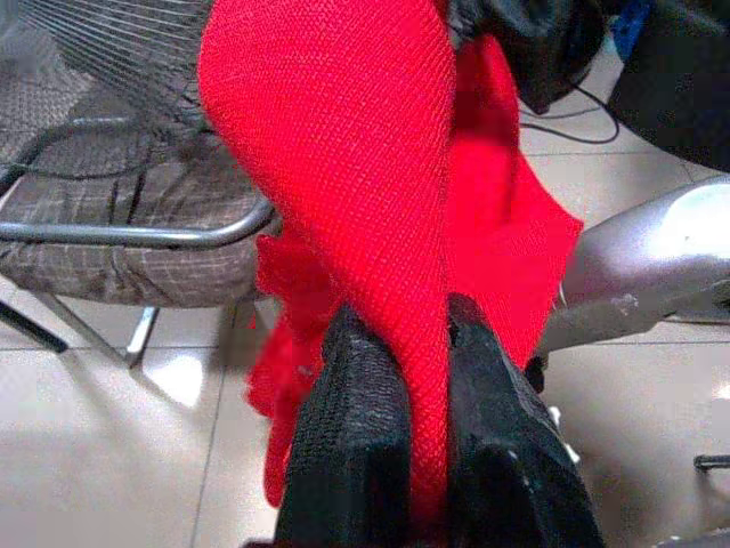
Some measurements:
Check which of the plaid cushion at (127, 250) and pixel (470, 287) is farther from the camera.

The plaid cushion at (127, 250).

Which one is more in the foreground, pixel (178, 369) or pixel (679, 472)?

Pixel (679, 472).

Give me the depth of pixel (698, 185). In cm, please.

33.4 cm.

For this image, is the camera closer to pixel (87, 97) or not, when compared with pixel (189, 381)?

Yes.

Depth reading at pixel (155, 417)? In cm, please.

91.2 cm.

